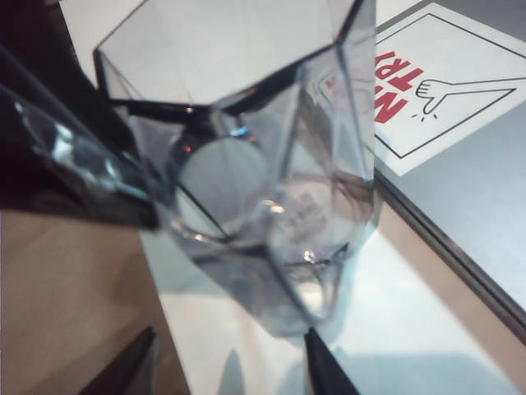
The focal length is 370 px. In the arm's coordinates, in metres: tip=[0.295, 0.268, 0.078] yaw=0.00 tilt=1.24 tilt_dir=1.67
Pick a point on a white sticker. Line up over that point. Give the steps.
White sticker: at (428, 90)
Where the gripper would land: (284, 392)
Gap right in the picture ≈ 0.076 m
Gap up in the picture ≈ 0.121 m
Picture right, in the arm's axes = (cos(yaw), sin(yaw)) = (cos(0.00), sin(0.00)) = (1.000, 0.000)
Picture up, in the arm's axes = (-sin(yaw), cos(yaw)) = (0.000, 1.000)
Move = gap right * picture right + gap up * picture up = 0.076 * (1.000, 0.000) + 0.121 * (0.000, 1.000) = (0.076, 0.121) m
New position = tip + move = (0.295, 0.268) + (0.076, 0.121) = (0.371, 0.389) m
Length of the move = sqrt(0.076^2 + 0.121^2) = 0.143 m
Lined up before moving (within 0.02 m)? 0.143 >= 0.02, so no
